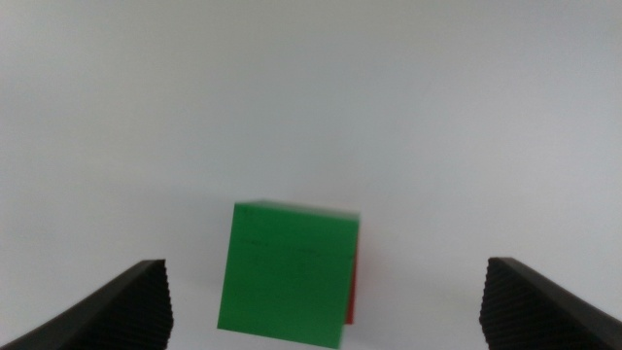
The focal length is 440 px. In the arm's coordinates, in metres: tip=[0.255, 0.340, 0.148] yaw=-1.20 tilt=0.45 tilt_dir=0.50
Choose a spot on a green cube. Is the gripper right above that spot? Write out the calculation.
Green cube: at (293, 243)
Going straight down, the gripper lands at: (333, 276)
Error right in the image ~ -0.016 m
Error up in the image ~ 0.012 m
Image right, in the arm's axes = (cos(yaw), sin(yaw)) = (cos(-1.20), sin(-1.20)) = (0.362, -0.932)
Image up, in the arm's axes = (-sin(yaw), cos(yaw)) = (0.932, 0.362)
Move = error right * image right + error up * image up = -0.016 * (0.362, -0.932) + 0.012 * (0.932, 0.362) = (0.005, 0.019) m
New position = tip + move = (0.255, 0.340) + (0.005, 0.019) = (0.260, 0.359) m
Distance to move = sqrt(0.005**2 + 0.019**2) = 0.01965 m
Lined up (within 0.02 m)? 0.01965 < 0.02, so yes
